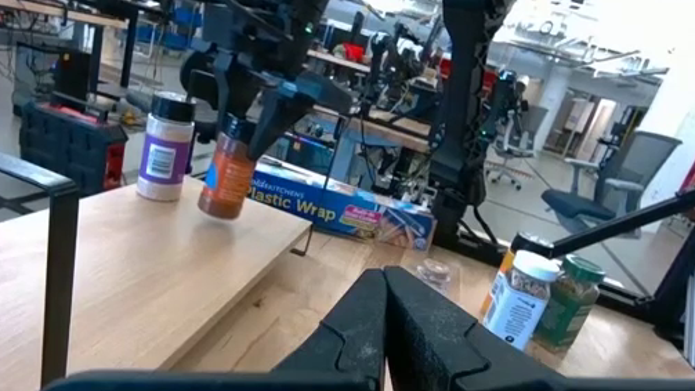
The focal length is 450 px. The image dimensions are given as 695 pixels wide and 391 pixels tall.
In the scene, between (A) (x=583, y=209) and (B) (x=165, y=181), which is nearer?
(B) (x=165, y=181)

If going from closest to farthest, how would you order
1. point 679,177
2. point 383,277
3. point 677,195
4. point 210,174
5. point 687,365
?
point 383,277 → point 210,174 → point 687,365 → point 677,195 → point 679,177

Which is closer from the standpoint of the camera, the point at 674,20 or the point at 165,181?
the point at 165,181

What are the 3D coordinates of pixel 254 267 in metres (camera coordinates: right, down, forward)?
(-0.085, 0.066, 0.405)

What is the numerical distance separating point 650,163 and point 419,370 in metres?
3.292

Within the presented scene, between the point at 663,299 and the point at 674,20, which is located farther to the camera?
the point at 674,20

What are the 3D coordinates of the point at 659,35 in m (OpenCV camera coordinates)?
(2.661, -1.365, 3.886)

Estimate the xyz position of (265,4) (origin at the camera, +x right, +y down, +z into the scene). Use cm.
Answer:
(-7.4, -17.3, 41.1)

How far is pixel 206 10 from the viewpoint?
1.291ft

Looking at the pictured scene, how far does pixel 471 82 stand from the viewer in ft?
2.076

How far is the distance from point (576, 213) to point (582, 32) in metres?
1.919

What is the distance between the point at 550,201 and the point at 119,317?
3399 mm

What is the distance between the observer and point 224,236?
445 millimetres

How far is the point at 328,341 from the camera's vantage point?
67 millimetres

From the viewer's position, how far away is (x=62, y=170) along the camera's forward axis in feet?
7.511

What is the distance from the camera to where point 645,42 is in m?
3.933

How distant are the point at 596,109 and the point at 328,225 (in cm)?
398.6

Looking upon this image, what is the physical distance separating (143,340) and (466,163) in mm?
536

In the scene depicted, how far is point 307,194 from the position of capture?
2.187 feet

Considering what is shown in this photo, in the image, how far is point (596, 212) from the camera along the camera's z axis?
304.2 cm

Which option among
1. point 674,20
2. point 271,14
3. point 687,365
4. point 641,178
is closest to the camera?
point 271,14

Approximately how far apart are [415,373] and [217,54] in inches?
16.37

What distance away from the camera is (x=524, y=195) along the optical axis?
11.849 feet
